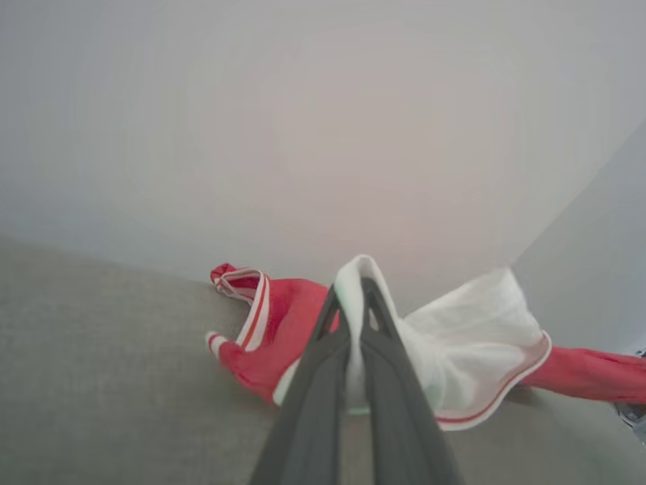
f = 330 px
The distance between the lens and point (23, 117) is 0.350 meters.
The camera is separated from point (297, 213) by 0.462 meters.
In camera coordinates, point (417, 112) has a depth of 0.414 meters.
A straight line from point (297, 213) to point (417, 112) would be 0.205 meters long.
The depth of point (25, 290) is 0.220 meters.
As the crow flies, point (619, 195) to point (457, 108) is 0.413 meters.
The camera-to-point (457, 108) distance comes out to 0.418 meters.
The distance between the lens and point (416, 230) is 0.515 meters.
